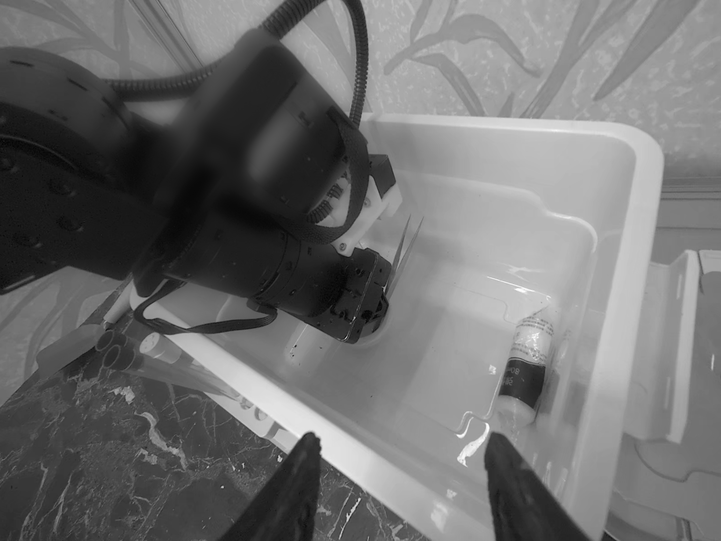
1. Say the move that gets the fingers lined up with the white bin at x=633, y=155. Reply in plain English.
140 millimetres to the right and 65 millimetres up to line up with the white bin at x=633, y=155.
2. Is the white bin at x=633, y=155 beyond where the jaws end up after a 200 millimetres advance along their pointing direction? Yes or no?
No
